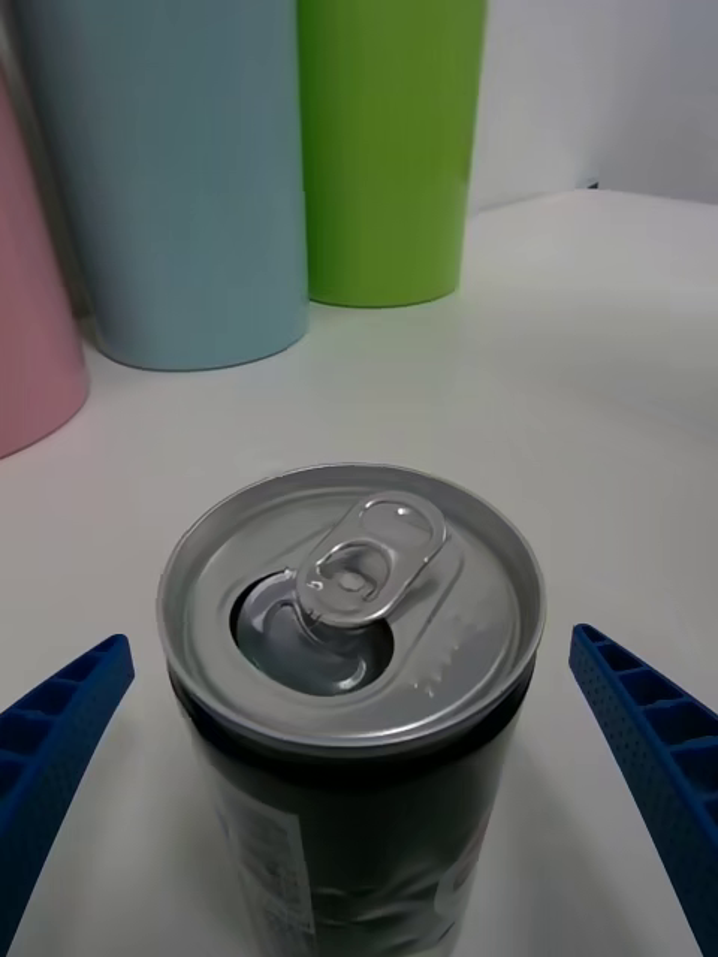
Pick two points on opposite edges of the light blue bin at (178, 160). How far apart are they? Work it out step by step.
Physical size ≈ 13.4 cm
Opposite edges: (63, 186), (300, 176)
Size in the image = √((300 − 63)² + (186 − 176)²) = 237 px
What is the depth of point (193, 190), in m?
0.31
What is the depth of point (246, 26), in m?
0.28
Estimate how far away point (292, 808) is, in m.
0.07
